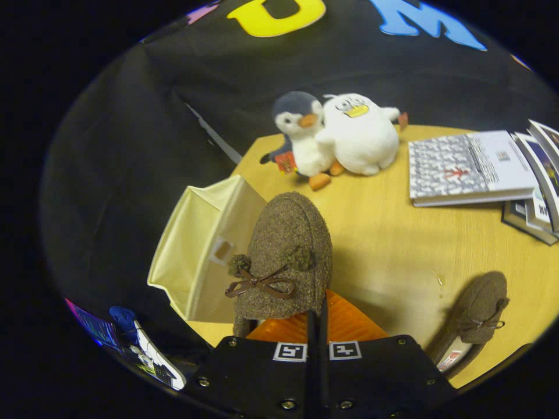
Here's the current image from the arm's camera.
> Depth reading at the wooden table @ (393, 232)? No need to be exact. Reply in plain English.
Maybe 11 inches.
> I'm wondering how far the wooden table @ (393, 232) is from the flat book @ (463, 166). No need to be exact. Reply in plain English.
The distance is about 8 inches.
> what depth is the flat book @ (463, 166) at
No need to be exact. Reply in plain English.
About 8 inches from the camera.
